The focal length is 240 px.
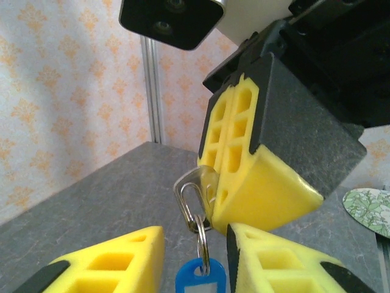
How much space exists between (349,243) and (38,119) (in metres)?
0.716

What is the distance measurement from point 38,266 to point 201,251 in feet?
1.529

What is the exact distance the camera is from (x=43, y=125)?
1.887 ft

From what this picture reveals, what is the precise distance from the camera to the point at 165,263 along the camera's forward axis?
423mm

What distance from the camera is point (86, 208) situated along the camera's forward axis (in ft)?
1.853

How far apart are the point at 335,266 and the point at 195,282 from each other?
0.182 ft

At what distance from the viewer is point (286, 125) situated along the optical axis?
0.085 meters

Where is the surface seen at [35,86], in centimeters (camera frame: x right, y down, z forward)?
(-35.8, -13.8, 54.2)

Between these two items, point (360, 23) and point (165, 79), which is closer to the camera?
point (360, 23)

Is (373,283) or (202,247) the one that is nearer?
(202,247)

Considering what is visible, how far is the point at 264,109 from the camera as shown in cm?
8.2

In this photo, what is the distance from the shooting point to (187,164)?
2.436ft

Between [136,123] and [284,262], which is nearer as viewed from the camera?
[284,262]

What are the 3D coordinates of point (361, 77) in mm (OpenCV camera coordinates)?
(69, -28, 96)

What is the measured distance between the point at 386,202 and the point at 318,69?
0.617 m

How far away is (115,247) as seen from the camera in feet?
0.239

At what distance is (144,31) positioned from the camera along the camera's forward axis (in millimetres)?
116
